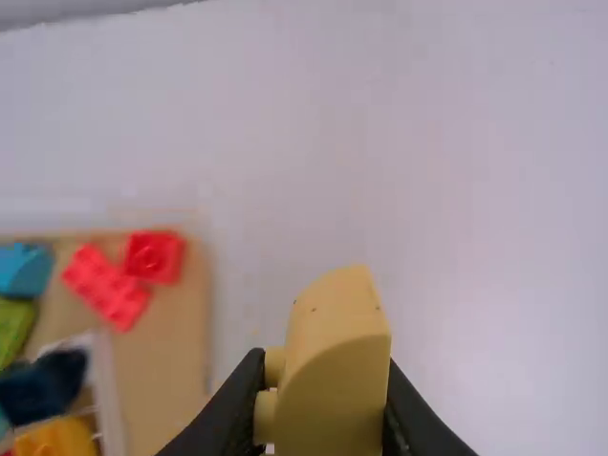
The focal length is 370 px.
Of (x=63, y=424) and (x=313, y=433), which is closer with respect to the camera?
(x=313, y=433)

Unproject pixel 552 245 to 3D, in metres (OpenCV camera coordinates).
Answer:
(0.153, 0.011, 0.224)

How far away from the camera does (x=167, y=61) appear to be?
304 millimetres

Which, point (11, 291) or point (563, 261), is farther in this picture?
point (11, 291)

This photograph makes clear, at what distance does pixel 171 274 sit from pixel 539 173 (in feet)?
0.806

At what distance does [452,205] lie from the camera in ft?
0.787

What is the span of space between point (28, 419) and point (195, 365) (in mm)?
94

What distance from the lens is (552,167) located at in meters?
0.234

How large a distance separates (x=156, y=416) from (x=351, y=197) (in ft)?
0.626

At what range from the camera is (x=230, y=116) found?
0.927 feet

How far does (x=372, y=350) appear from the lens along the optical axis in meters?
0.065

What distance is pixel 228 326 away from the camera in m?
0.248

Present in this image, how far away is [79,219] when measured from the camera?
28.6 cm

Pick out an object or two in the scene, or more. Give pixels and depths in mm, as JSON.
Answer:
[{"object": "curved yellow plastic block", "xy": [335, 381], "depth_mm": 69}]

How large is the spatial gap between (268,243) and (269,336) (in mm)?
62

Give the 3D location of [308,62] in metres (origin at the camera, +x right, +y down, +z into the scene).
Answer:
(0.003, -0.125, 0.282)

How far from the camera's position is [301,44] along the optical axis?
0.286 metres

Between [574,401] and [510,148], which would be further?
[510,148]
